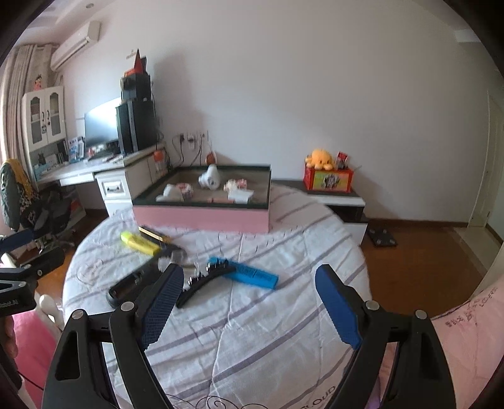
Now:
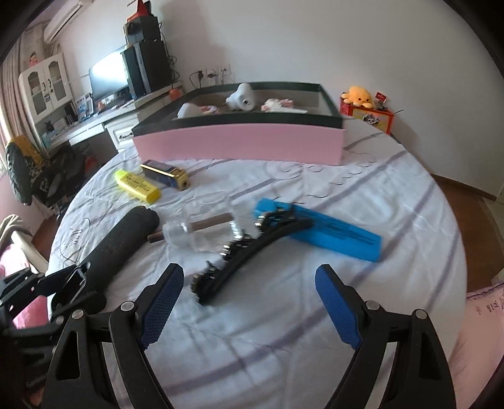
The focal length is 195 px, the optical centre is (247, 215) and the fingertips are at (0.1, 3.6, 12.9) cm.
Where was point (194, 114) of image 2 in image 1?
[174, 195]
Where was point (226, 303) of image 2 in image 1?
[190, 307]
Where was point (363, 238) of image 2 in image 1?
[266, 276]
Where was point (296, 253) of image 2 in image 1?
[228, 284]
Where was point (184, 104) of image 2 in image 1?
[168, 185]
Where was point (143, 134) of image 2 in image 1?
[140, 206]
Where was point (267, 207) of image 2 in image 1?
[213, 261]
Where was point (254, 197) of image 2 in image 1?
[209, 255]
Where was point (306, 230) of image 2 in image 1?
[232, 273]
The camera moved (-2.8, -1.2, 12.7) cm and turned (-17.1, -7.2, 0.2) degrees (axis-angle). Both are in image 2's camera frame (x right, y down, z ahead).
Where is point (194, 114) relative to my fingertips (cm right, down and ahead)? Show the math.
In image 1: (174, 195)
Lens distortion: too large to triangulate
Estimated depth: about 25.2 cm
Right of the camera: about -7.9 cm
Down from the camera: about -14.9 cm
Offset = (right, down, depth) - fingertips = (-7.9, -14.9, 25.2) - (0.1, 3.6, 12.9) = (-8.0, -18.5, 12.3) cm
Between the fingers? no
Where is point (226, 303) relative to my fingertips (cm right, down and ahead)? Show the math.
In image 1: (190, 307)
Lens distortion: too large to triangulate
Estimated depth: about 11.2 cm
Right of the camera: about -1.3 cm
Down from the camera: about 5.5 cm
Offset = (right, down, depth) - fingertips = (-1.3, 5.5, 11.2) - (0.1, 3.6, 12.9) = (-1.4, 1.9, -1.7) cm
Between the fingers? maybe
